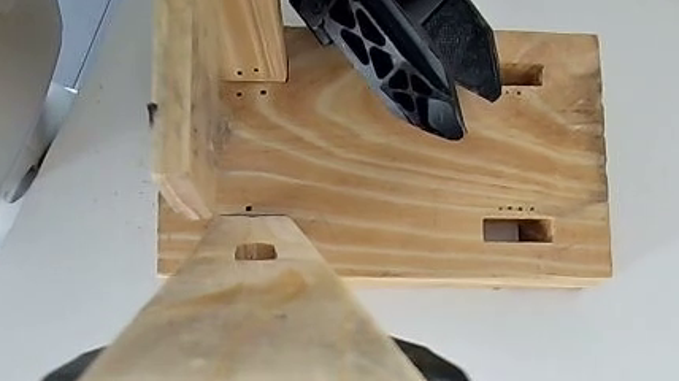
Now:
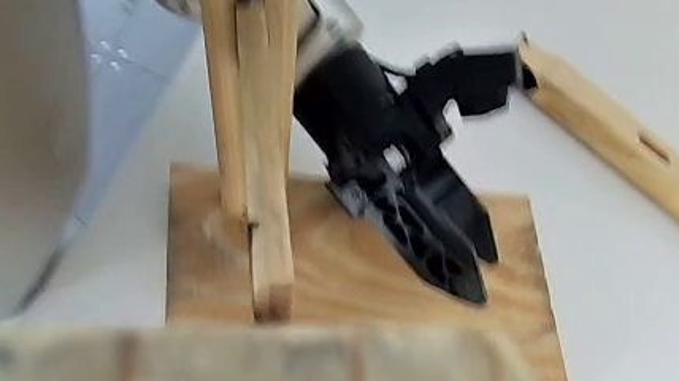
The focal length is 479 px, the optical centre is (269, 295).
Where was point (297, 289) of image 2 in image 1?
[298, 160]
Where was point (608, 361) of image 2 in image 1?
[670, 233]
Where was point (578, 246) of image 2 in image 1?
[653, 94]
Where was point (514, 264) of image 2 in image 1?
[567, 120]
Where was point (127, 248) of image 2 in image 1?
[117, 122]
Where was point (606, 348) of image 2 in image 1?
[670, 218]
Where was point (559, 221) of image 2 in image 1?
[632, 62]
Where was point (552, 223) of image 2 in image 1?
[623, 64]
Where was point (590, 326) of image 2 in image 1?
[654, 192]
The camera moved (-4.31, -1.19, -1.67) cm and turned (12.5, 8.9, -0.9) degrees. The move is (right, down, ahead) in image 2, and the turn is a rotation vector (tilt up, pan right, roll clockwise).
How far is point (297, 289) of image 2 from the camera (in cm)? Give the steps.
Same point in image 1: (298, 160)
Lens distortion: small
Corrected for the turn = (298, 160) rotated by (-12.5, -8.9, 0.9) degrees = (225, 268)
Disparity in x = 225 − 297 = -72 px
Pixels from centre = 225 − 269 = -44 px
Depth = (focal length × move right − pixels from centre × move ahead) ÷ disparity = (479 × (-4.31) − (-44) × (-1.67)) ÷ (-72) = (-2064.49 − 73.48) ÷ (-72) = -2137.97 ÷ (-72) = 29.7 cm
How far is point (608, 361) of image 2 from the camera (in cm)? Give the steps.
Same point in image 1: (670, 233)
Lens distortion: small
Corrected for the turn = (670, 233) rotated by (-12.5, -8.9, 0.9) degrees = (556, 344)
Disparity in x = 556 − 608 = -52 px
Pixels from centre = 556 − 269 = 287 px
Depth = (focal length × move right − pixels from centre × move ahead) ÷ disparity = (479 × (-4.31) − 287 × (-1.67)) ÷ (-52) = (-2064.49 − (-479.29)) ÷ (-52) = -1585.2 ÷ (-52) = 30.5 cm
